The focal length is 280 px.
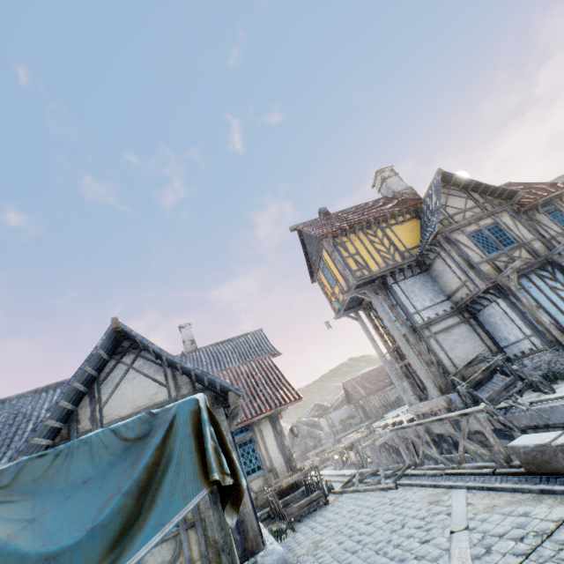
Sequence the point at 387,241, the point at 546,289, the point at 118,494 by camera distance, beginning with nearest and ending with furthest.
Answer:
1. the point at 118,494
2. the point at 546,289
3. the point at 387,241

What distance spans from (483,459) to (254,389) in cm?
948

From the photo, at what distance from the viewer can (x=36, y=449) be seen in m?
6.11

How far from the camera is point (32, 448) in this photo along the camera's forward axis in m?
5.95

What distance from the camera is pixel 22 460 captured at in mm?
3516

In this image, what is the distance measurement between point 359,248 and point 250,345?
10.6 m

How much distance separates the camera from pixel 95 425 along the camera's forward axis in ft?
22.4

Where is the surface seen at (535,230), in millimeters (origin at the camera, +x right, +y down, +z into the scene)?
(11567, -2354, 12875)

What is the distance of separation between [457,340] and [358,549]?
34.7 feet

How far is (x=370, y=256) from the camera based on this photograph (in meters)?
14.5

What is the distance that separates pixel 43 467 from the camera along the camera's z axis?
3482mm

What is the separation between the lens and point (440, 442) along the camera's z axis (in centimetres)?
1341

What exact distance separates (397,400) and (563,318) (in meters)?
30.1

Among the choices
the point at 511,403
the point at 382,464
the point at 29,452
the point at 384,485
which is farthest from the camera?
the point at 382,464

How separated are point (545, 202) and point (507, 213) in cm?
380

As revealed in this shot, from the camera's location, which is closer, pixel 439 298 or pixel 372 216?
pixel 439 298

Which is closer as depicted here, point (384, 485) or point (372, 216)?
point (384, 485)

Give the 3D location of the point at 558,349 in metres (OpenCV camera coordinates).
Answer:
(10.29, 2.51, 10.50)

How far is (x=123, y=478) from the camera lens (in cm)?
336

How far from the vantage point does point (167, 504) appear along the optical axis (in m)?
3.29

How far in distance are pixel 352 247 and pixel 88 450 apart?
528 inches

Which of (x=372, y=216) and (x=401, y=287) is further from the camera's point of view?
(x=372, y=216)

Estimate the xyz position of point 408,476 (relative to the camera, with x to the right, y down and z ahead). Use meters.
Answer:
(3.32, 5.10, 7.41)
